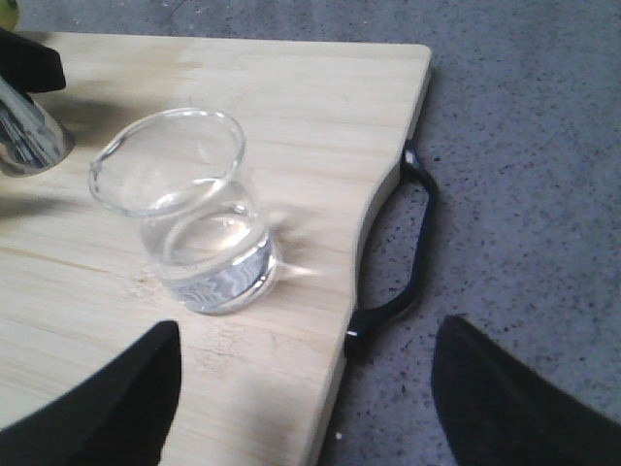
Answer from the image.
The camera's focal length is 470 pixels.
Check the wrist cam and decide if the hand goes up or down to aim at the lemon. up
Determine whether the black strap handle located at <365, 320> is within 0.068 meters of the end-effector fingertips. yes
left or right of the jaws: the lemon left
Forward gap along the approach axis between gripper tips and the lemon? (in meters) 0.266 meters
